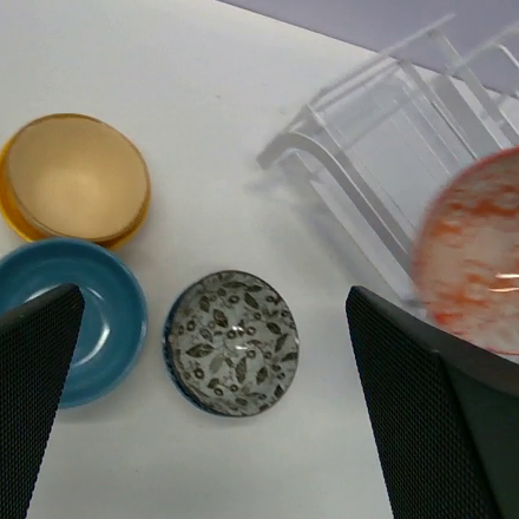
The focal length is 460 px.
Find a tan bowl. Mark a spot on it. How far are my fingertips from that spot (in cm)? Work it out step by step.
Where the fingertips would meet: at (212, 293), depth ≈ 14.9 cm
Tan bowl: at (79, 176), depth ≈ 41.4 cm
Forward = object depth - fingertip depth = 41.4 - 14.9 = 26.5 cm
Right of the fingertips ≈ -13.0 cm
Down from the fingertips ≈ -7.4 cm
Total distance = √(forward² + right² + down²) = √(26.5² + (-13.0)² + (-7.4)²) = 30.4 cm
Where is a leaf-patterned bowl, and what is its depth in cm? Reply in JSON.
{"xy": [230, 335], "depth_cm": 42.1}
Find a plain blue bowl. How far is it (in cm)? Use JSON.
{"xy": [112, 327], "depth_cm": 35.5}
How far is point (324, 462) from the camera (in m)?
0.45
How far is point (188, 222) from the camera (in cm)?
46.9
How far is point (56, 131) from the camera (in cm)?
37.7
